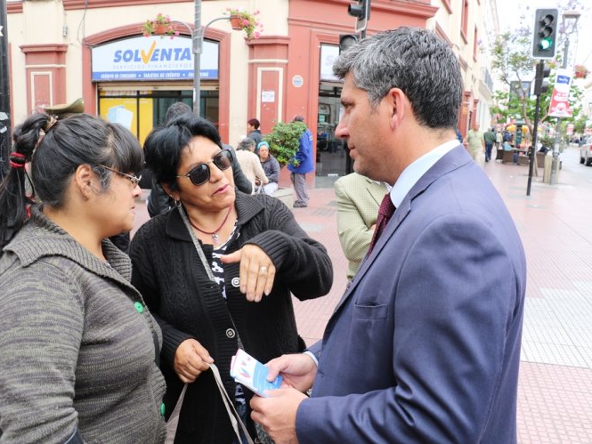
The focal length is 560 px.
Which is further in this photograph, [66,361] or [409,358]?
[66,361]

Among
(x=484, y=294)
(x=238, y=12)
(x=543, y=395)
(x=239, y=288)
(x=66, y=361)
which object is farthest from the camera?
(x=238, y=12)

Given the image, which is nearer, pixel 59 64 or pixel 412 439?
pixel 412 439

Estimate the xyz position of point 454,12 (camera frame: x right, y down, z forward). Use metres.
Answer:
(6.46, -8.53, 22.97)

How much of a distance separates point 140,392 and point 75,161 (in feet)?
2.46

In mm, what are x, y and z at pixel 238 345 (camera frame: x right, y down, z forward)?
(-223, 476, 2151)

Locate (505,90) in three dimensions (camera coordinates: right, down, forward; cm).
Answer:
(1438, -906, 3877)

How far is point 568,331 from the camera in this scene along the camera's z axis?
5315 mm

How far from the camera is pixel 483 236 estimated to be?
1201mm

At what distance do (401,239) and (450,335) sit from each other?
258 millimetres

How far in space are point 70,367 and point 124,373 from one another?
0.23 meters

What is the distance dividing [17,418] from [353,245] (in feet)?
8.16

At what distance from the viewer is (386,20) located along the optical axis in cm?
1557

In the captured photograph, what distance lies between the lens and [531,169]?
1450 centimetres

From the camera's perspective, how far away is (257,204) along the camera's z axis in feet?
7.94

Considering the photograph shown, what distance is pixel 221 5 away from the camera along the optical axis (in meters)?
14.7

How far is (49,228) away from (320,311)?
4214 mm

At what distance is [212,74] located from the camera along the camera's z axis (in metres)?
15.0

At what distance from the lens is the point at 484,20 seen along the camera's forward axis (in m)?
40.0

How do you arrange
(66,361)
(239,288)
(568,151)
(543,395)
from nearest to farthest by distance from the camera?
(66,361)
(239,288)
(543,395)
(568,151)

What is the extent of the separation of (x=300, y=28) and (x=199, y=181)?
42.4ft

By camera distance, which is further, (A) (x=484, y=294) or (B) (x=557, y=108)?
(B) (x=557, y=108)

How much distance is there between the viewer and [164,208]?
462cm
